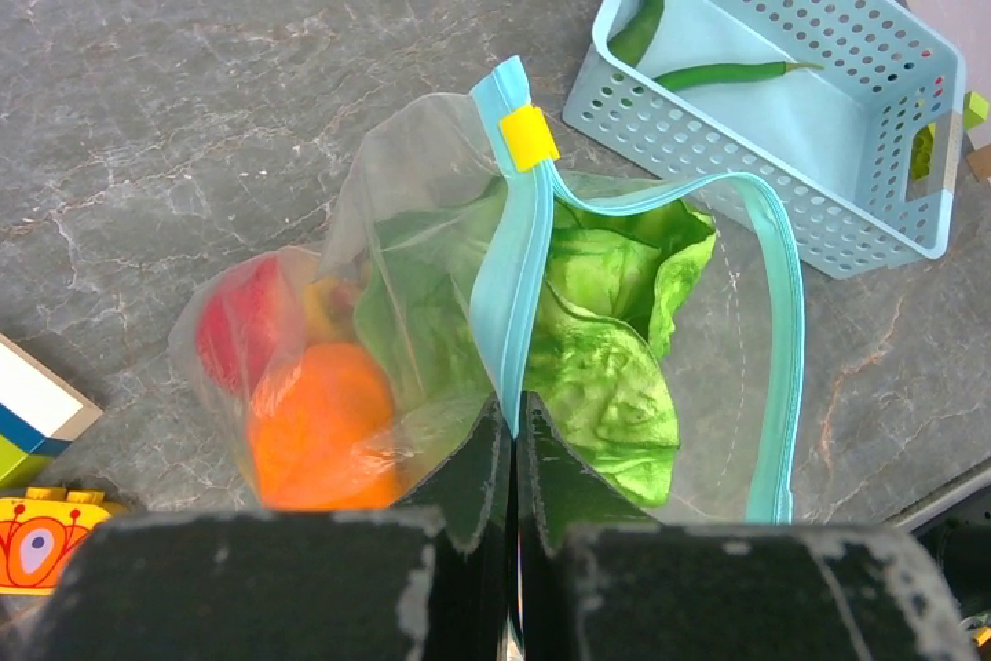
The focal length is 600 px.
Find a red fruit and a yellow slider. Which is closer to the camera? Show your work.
Red fruit: at (241, 317), depth ≈ 30.6 cm
Yellow slider: at (527, 138), depth ≈ 14.5 cm
Depths: 14.5 < 30.6
Closer to the camera: yellow slider
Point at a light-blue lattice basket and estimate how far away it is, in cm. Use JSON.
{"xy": [812, 207], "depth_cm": 41.4}
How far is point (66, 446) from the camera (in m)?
0.29
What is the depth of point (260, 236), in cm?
34.7
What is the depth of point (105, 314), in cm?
31.2
